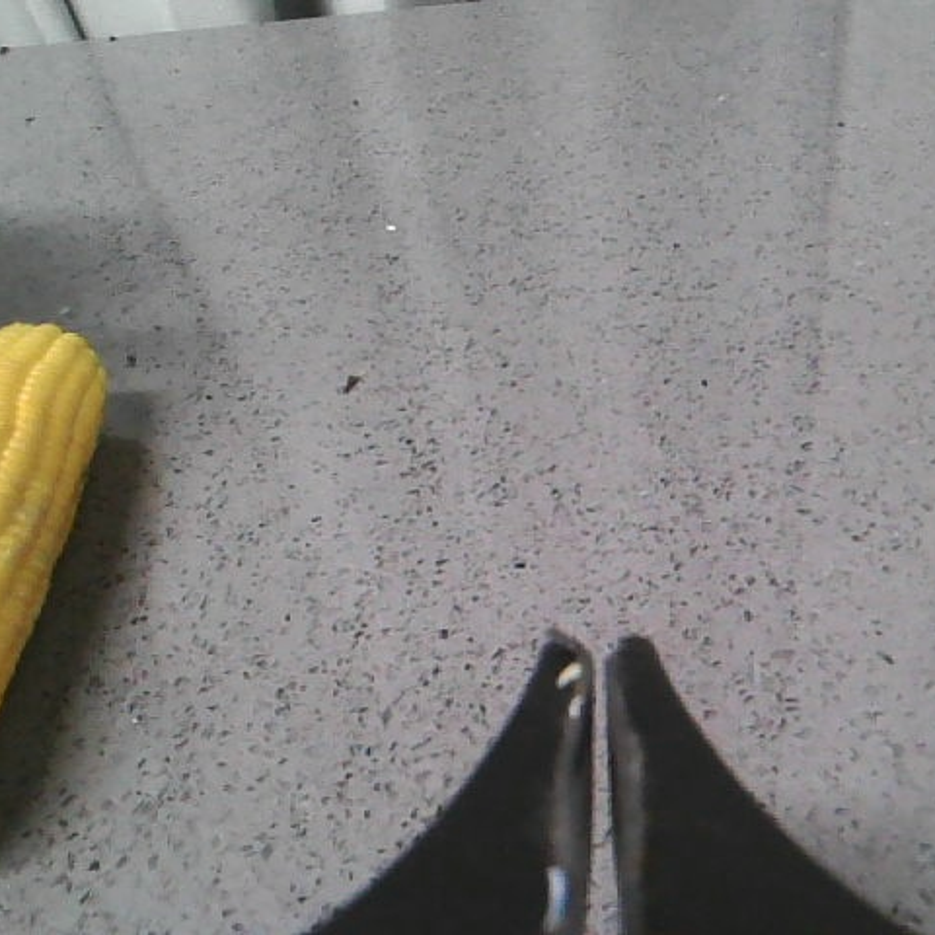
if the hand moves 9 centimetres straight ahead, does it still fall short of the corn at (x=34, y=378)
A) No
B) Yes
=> B)
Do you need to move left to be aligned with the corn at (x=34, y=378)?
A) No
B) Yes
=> B)
